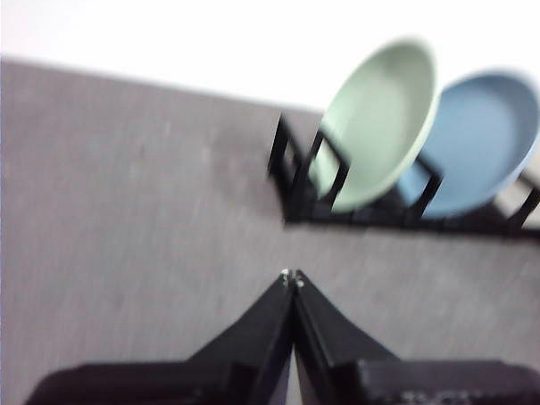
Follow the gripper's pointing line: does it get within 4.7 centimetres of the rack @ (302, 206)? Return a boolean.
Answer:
False
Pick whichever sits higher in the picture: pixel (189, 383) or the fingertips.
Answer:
The fingertips
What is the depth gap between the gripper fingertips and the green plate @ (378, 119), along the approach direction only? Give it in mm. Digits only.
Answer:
381
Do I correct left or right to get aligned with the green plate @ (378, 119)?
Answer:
right
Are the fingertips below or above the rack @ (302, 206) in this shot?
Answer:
Below
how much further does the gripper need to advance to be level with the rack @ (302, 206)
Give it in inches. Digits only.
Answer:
11.6
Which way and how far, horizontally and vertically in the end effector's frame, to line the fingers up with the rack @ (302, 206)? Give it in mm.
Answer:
right by 9; down by 83
